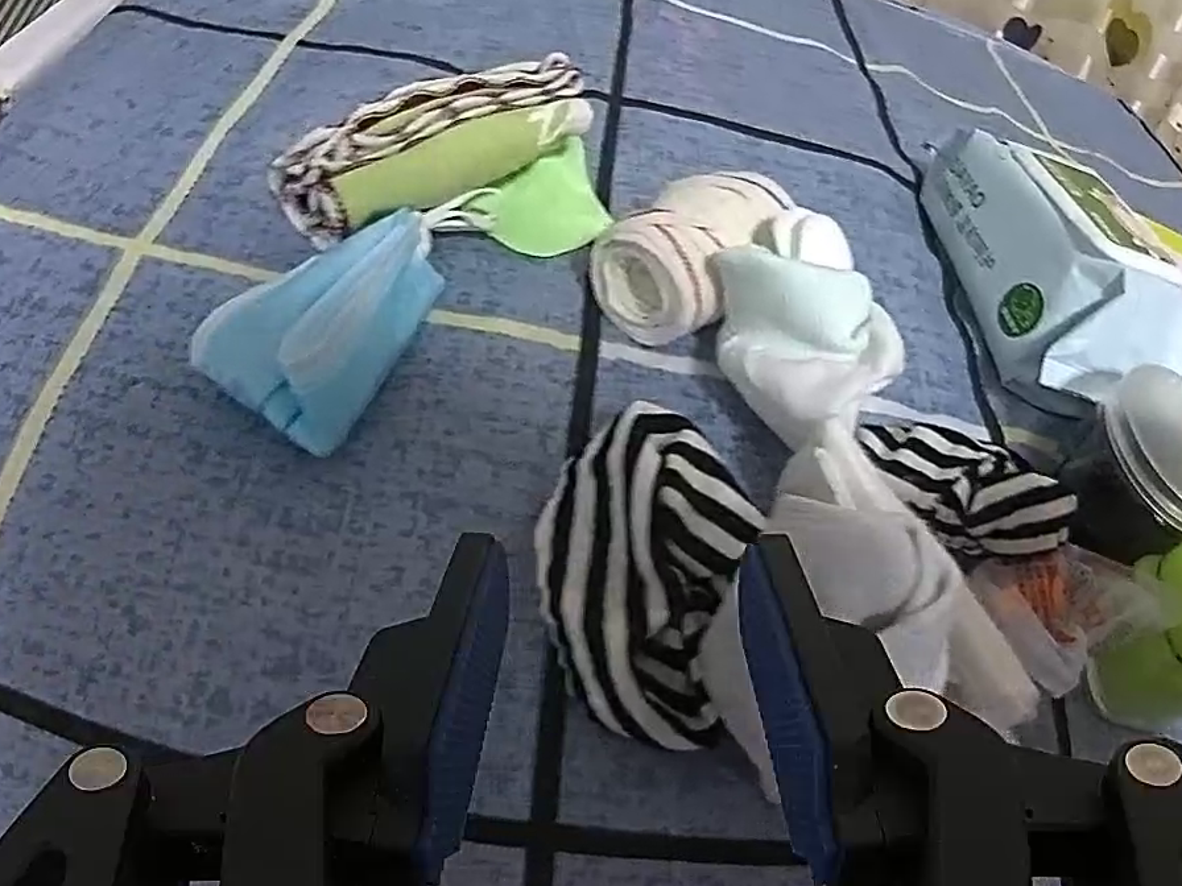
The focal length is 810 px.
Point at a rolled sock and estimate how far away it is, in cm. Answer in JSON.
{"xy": [687, 247], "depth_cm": 25.6}
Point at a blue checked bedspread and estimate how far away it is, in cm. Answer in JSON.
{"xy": [158, 521], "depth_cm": 18.9}
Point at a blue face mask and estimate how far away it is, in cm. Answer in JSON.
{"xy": [319, 339], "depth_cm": 20.7}
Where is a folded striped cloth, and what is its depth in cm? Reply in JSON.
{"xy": [425, 141], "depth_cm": 25.9}
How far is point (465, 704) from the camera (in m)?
0.09
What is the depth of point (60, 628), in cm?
16.1
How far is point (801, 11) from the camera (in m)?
0.54
